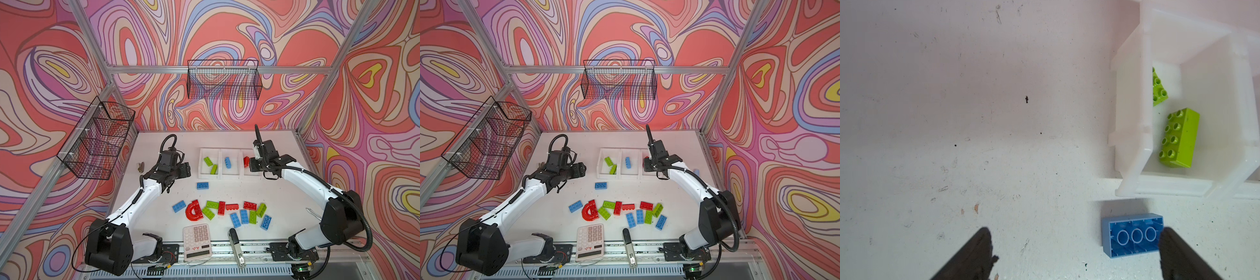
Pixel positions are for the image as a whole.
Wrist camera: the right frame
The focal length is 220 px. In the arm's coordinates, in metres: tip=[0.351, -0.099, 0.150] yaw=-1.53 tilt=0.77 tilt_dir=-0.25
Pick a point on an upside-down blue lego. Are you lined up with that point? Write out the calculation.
Upside-down blue lego: pixel (1132, 235)
Going straight down, the gripper lands at: (1036, 208)
Offset right in the image ≈ 0.096 m
Offset up in the image ≈ -0.025 m
Image right, in the arm's axes = (cos(yaw), sin(yaw)) = (cos(-1.53), sin(-1.53)) = (0.041, -0.999)
Image up, in the arm's axes = (-sin(yaw), cos(yaw)) = (0.999, 0.041)
Move = offset right × image right + offset up × image up = 0.096 × (0.041, -0.999) + (-0.025) × (0.999, 0.041) = (-0.021, -0.097) m
New position = tip + move = (0.351, -0.099) + (-0.021, -0.097) = (0.330, -0.196) m
Length of the move = √((-0.021)² + (-0.097)²) = 0.099 m
Lined up (within 0.02 m)? 0.099 ≥ 0.02, so no
